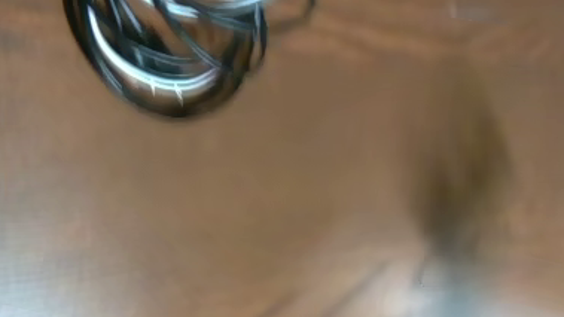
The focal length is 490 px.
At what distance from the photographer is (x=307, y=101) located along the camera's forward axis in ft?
1.194

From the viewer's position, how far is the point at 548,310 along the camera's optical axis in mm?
689

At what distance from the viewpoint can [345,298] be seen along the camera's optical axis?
413 mm

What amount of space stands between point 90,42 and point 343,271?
0.268 meters

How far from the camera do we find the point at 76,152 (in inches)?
10.11

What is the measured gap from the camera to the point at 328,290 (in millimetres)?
398

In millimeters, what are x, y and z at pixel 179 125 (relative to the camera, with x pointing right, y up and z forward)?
(-64, 20, 297)

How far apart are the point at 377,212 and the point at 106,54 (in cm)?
26.5

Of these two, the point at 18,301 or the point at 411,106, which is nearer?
the point at 18,301

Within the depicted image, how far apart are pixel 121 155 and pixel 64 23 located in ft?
0.252

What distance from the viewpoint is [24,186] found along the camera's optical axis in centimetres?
24.1

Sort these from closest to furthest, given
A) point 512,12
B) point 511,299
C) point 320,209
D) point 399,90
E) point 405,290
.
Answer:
1. point 320,209
2. point 399,90
3. point 405,290
4. point 512,12
5. point 511,299

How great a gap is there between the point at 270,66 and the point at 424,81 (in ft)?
0.587

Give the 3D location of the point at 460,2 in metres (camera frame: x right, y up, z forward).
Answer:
(0.165, 0.145, 0.478)

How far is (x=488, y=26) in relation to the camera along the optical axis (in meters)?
0.513

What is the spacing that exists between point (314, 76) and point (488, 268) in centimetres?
34.8

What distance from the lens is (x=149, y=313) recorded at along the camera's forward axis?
293mm

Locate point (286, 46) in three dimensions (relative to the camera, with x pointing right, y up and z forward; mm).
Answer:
(2, 78, 346)

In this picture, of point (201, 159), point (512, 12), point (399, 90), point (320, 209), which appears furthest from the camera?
point (512, 12)

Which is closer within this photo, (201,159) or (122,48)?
(122,48)

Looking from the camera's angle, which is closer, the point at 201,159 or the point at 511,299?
the point at 201,159

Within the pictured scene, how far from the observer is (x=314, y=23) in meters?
0.361

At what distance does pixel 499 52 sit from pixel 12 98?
1.554ft
